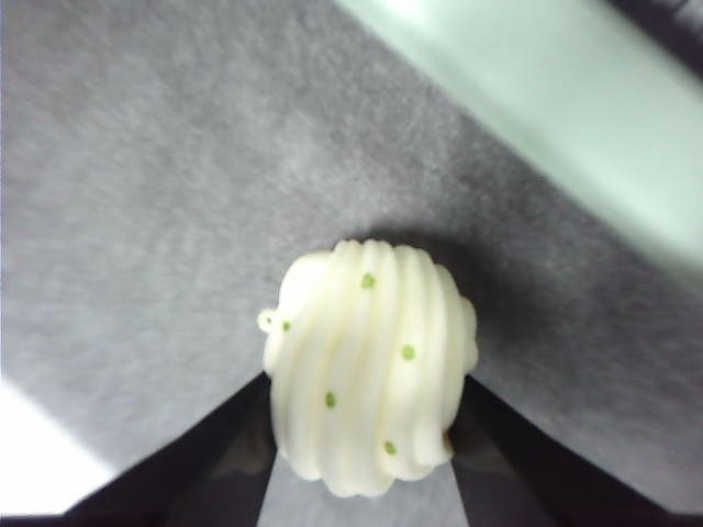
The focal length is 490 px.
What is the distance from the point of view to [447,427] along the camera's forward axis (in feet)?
0.314

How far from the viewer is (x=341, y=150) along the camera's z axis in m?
0.124

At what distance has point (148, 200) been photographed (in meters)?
0.134

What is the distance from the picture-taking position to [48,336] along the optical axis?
145 mm

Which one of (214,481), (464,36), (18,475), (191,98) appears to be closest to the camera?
(214,481)

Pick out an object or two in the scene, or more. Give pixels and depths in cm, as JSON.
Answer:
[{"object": "shell-shaped pleated bun", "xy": [368, 372], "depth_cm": 9.4}]

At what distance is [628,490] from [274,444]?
7.0cm

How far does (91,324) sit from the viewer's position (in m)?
0.142

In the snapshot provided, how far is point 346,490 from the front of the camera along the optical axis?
0.313 ft

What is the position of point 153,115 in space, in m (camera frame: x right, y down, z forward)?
(-0.054, -0.038, 0.130)

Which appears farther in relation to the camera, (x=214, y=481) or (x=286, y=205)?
(x=286, y=205)

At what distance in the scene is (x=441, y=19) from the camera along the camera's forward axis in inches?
4.20

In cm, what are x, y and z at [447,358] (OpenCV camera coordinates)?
(1.7, 1.9, 9.5)

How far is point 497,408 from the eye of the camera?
9.6 cm

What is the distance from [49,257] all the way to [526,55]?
135mm

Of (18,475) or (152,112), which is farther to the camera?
(18,475)

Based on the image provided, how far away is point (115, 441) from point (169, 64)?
4.26 inches
